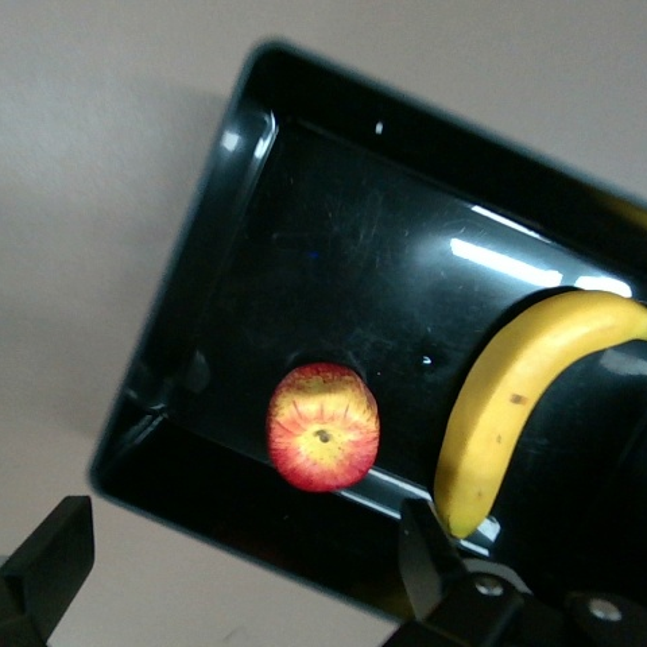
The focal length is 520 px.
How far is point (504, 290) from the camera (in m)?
0.337
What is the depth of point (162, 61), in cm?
33.1
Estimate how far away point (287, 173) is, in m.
0.336
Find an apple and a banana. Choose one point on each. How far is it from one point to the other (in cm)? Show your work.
Apple: at (322, 425), depth ≈ 29.3 cm
Banana: at (504, 403), depth ≈ 30.8 cm
Gap across the image ≈ 11.0 cm
Depth gap = 30.8 − 29.3 = 1.5 cm
Straight-line distance = √(gap across the image² + depth gap²) = √(11.0² + 1.5²) = 11.1 cm
